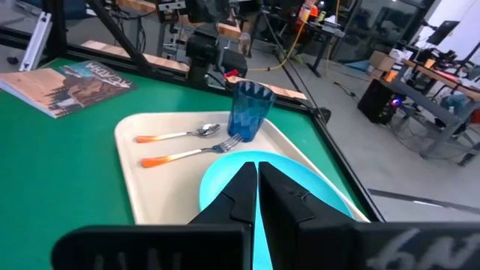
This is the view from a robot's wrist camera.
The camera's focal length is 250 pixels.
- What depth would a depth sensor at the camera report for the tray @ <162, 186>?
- 38.5 cm
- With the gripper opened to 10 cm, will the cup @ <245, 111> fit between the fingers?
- yes
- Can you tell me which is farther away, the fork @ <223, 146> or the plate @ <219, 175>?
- the fork
